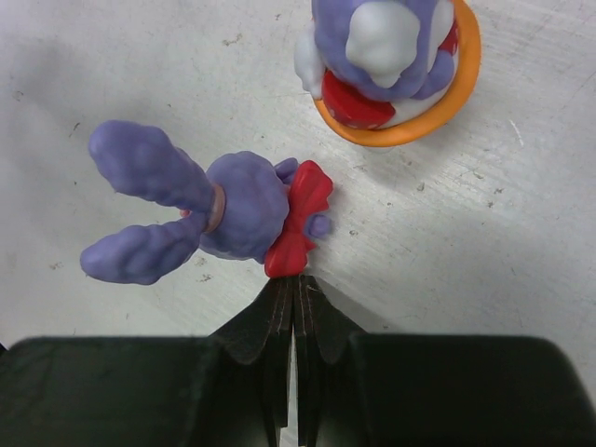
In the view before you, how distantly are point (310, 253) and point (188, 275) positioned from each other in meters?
0.061

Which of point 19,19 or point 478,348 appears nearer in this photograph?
point 478,348

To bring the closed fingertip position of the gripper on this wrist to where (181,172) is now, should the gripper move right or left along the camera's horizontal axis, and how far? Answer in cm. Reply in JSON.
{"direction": "left", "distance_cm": 2.4}

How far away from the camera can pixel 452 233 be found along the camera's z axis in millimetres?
133

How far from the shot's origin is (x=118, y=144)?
0.247 feet

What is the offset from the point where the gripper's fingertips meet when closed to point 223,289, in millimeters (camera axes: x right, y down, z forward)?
(-30, 11, 16)

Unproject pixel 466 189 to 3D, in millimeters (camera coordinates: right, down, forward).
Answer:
(61, -12, 131)

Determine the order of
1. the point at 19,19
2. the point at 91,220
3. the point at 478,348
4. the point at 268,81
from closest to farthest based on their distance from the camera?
the point at 478,348
the point at 268,81
the point at 91,220
the point at 19,19

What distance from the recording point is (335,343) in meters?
0.078

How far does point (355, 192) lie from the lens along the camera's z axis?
0.476 feet

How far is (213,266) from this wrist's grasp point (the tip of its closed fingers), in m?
0.039

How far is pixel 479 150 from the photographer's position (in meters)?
0.130

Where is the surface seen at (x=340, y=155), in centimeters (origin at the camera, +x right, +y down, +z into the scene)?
(1.8, -2.7, 14.7)

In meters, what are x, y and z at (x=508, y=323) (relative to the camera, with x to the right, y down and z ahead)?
(0.074, 0.035, 0.126)

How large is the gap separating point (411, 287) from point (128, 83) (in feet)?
0.547

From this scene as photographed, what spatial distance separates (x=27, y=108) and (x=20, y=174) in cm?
3.9

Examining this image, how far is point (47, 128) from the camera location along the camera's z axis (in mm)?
206

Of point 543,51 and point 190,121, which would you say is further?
point 190,121

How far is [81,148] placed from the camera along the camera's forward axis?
7.74 inches

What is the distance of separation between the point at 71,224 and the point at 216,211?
0.460ft

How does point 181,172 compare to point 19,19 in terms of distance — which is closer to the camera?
point 181,172

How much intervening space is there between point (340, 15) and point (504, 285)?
10.5 cm

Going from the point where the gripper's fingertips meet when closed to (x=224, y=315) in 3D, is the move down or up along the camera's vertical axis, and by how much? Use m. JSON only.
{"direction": "down", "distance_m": 0.023}

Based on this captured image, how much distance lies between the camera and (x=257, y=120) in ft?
0.525

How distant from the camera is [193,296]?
17.1cm

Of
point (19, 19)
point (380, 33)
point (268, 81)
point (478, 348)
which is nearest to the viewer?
point (478, 348)

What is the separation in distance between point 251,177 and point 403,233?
0.063m
